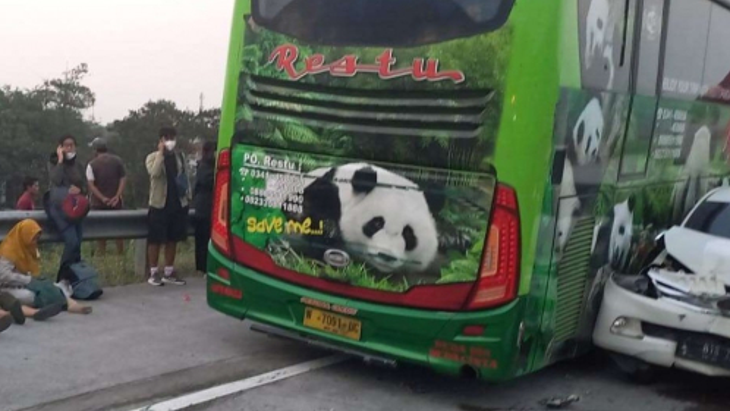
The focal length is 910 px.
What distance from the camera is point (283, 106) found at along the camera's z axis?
23.2ft

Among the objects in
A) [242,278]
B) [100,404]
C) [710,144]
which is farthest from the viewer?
[710,144]

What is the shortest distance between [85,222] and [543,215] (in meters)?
5.92

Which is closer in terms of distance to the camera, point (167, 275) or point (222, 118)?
point (222, 118)

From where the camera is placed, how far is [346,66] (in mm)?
6703

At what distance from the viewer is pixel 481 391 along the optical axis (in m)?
7.06

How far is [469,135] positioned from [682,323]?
7.57ft

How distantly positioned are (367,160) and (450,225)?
811mm

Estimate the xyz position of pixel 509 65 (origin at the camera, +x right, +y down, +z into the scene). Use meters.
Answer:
(0.97, -0.94, 6.12)

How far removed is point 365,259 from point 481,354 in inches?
42.8

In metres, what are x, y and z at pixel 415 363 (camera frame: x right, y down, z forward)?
(0.36, 1.13, 6.55)

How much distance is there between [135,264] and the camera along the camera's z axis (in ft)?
36.5

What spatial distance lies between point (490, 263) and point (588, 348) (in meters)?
1.89

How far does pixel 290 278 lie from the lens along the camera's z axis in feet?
23.2

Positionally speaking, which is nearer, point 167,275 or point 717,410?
point 717,410

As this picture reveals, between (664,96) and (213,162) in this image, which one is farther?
(213,162)

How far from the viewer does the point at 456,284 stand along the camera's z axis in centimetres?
637

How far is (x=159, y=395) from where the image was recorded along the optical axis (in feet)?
20.9

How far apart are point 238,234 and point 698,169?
4.81m

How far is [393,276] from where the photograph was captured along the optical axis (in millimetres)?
6593

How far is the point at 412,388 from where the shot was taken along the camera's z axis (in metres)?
7.02

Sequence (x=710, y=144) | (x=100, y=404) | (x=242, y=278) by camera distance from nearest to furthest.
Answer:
(x=100, y=404) → (x=242, y=278) → (x=710, y=144)

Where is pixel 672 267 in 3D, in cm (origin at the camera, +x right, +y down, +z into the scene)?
(261, 53, 776)
